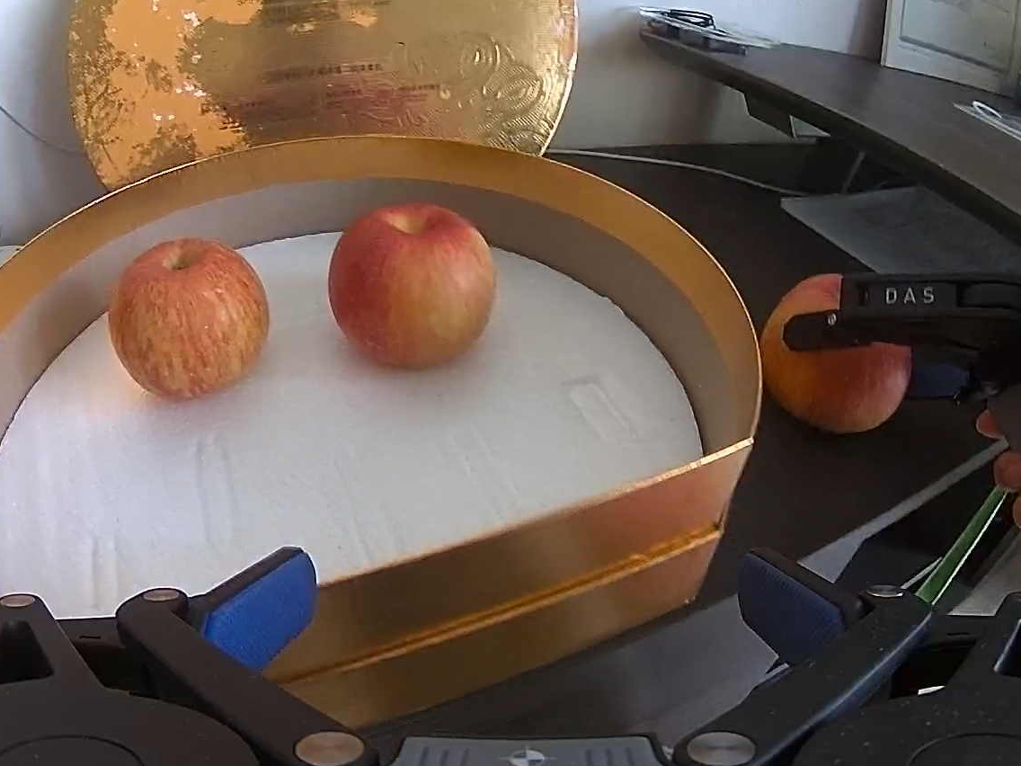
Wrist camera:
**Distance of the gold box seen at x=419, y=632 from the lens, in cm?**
roughly 18.1 cm

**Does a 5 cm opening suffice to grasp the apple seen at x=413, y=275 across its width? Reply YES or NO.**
NO

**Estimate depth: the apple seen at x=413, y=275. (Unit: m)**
roughly 0.282 m

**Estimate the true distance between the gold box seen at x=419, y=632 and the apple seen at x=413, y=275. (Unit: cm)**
roughly 15.7 cm

